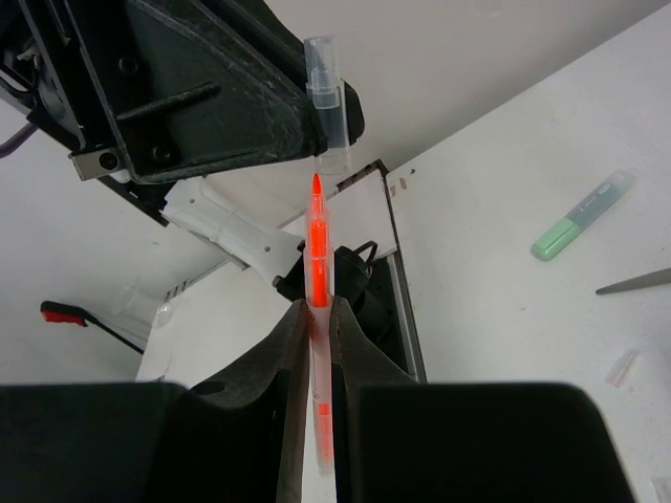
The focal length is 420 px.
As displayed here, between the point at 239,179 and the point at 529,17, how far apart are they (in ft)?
1.672

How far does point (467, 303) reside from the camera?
453 millimetres

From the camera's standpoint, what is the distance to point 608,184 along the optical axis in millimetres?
411

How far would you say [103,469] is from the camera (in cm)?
2.9

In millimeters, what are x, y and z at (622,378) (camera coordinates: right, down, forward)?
(226, 99, 325)

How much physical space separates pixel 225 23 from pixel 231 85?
0.018 m

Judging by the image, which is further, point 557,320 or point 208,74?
point 557,320

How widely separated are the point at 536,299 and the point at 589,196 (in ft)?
0.391

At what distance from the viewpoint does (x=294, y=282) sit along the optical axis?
41.8 cm

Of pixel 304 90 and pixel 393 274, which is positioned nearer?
pixel 304 90

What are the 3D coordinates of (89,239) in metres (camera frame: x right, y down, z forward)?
(-0.505, -0.030, 0.838)

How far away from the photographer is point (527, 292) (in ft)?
1.362

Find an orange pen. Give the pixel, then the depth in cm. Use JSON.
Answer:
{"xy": [314, 246], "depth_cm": 13.2}

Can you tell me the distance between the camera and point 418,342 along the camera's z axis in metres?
0.469

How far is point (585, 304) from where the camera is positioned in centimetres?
37.4

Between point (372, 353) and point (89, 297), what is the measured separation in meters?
1.055

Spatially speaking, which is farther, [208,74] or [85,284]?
[85,284]

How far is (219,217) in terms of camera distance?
462mm
